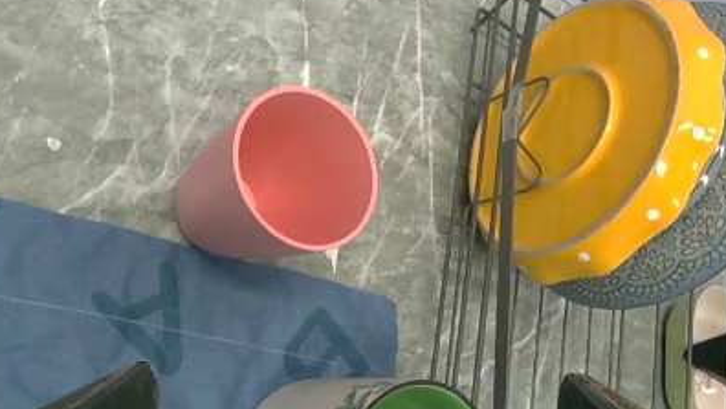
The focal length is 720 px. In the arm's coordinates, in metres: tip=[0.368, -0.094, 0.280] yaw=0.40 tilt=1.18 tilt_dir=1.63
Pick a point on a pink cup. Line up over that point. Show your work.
Pink cup: at (281, 184)
Where the gripper would land: (43, 406)
Gap right in the picture: about 0.105 m
Gap up in the picture: about 0.126 m
Picture right, in the arm's axes = (cos(yaw), sin(yaw)) = (cos(0.40), sin(0.40)) = (0.921, 0.389)
Picture up, in the arm's axes = (-sin(yaw), cos(yaw)) = (-0.389, 0.921)
Move = gap right * picture right + gap up * picture up = 0.105 * (0.921, 0.389) + 0.126 * (-0.389, 0.921) = (0.048, 0.157) m
Target = tip + move = (0.368, -0.094) + (0.048, 0.157) = (0.416, 0.063) m
Length of the move = sqrt(0.048^2 + 0.157^2) = 0.164 m
Lined up before the move (within 0.02 m)? 0.164 >= 0.02, so no
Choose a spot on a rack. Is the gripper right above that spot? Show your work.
Rack: at (501, 314)
Where the gripper would land: (43, 406)
Gap right in the picture: about 0.227 m
Gap up in the picture: about 0.058 m
Picture right, in the arm's axes = (cos(yaw), sin(yaw)) = (cos(0.40), sin(0.40)) = (0.921, 0.389)
Picture up, in the arm's axes = (-sin(yaw), cos(yaw)) = (-0.389, 0.921)
Move = gap right * picture right + gap up * picture up = 0.227 * (0.921, 0.389) + 0.058 * (-0.389, 0.921) = (0.187, 0.142) m
Target = tip + move = (0.368, -0.094) + (0.187, 0.142) = (0.555, 0.048) m
Length of the move = sqrt(0.187^2 + 0.142^2) = 0.235 m
Lined up (within 0.02 m)? 0.235 >= 0.02, so no
